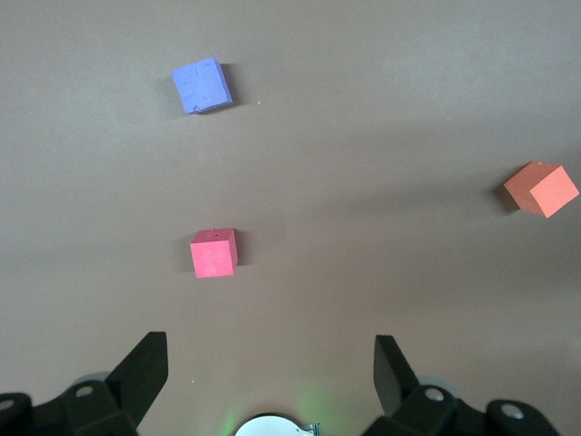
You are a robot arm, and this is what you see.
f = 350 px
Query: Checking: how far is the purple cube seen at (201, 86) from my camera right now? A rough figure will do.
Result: about 47 centimeters
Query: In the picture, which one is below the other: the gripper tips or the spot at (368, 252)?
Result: the gripper tips
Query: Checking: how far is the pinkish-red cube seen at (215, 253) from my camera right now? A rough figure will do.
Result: about 54 centimeters
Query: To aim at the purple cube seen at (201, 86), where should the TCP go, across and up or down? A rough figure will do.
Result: 11 centimeters left, 22 centimeters up
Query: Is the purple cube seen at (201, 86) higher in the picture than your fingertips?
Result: yes
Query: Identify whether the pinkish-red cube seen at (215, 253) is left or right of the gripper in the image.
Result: left
